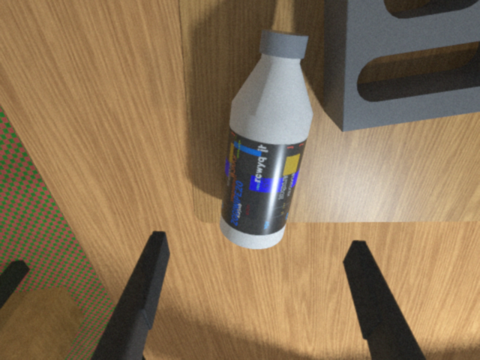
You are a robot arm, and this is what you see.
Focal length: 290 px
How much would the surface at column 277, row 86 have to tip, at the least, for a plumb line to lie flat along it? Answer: 61°
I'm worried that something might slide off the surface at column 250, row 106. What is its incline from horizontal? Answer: 48°
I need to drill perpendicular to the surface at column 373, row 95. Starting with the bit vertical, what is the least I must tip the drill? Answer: 90°
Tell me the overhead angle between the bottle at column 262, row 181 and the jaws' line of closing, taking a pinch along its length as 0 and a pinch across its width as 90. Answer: 86°
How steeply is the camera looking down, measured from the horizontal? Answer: 59°
